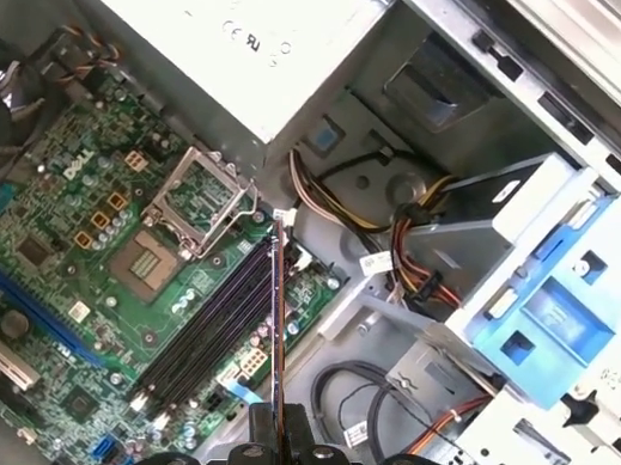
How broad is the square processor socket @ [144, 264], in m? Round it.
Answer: Roughly 0.04 m.
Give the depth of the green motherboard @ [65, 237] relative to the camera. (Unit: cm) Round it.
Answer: Roughly 34 cm.
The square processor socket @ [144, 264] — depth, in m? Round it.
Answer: Roughly 0.34 m.
